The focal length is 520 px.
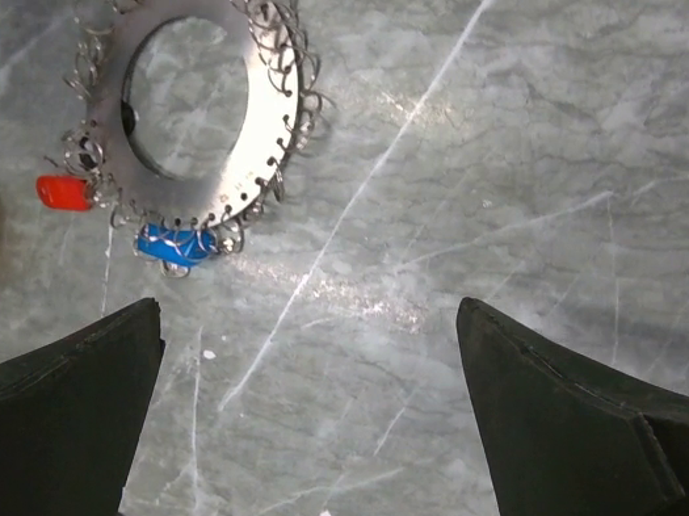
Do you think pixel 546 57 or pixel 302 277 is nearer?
pixel 546 57

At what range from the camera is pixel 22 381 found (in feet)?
0.280

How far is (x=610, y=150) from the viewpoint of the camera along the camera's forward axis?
199 millimetres

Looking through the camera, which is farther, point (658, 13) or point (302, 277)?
point (302, 277)

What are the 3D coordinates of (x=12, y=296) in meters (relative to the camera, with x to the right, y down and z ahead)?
(-0.235, 0.027, 0.354)

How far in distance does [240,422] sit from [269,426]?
1.9 cm

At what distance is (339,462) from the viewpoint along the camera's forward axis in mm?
264

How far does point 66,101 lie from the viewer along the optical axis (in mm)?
310

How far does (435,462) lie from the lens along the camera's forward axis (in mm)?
244

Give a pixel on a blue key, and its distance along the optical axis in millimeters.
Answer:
(175, 246), 276 millimeters

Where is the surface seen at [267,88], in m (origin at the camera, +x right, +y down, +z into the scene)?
(-0.039, -0.084, 0.253)

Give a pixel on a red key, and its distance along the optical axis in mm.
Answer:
(63,192), 312 mm

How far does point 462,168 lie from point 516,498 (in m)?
0.144

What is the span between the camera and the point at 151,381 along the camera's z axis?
14.0 centimetres

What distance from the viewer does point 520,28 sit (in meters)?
0.206

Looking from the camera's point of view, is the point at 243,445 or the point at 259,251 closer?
the point at 259,251

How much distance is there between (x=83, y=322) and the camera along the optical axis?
0.328 m

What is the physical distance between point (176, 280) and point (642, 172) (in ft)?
0.766

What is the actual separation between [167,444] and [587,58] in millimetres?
299
